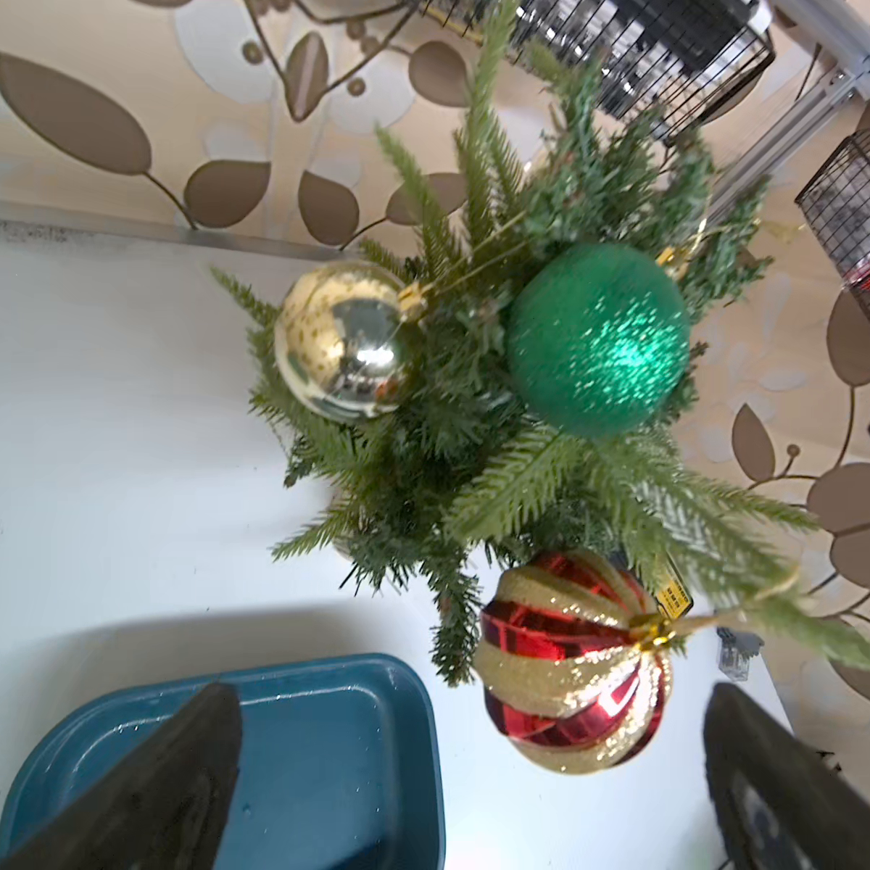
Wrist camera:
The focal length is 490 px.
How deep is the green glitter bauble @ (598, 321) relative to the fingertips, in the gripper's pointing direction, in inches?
3.0 in
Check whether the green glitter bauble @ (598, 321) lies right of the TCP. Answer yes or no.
yes
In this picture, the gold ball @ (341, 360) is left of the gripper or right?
left
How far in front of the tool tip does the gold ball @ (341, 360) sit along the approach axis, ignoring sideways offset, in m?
0.096 m
